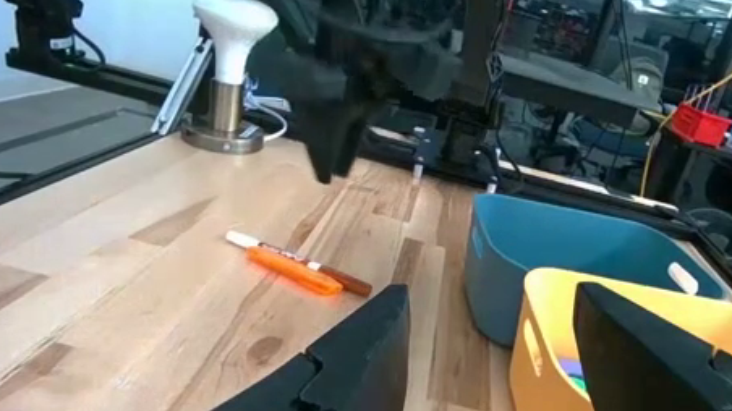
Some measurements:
Would panning the wrist camera slightly right bring the teal bin at <530, 235> nearer the image centre?

Yes.

Which way does the teal bin at <530, 235> travel if it's shoved inward, toward the photo's middle, left or right?

Left.

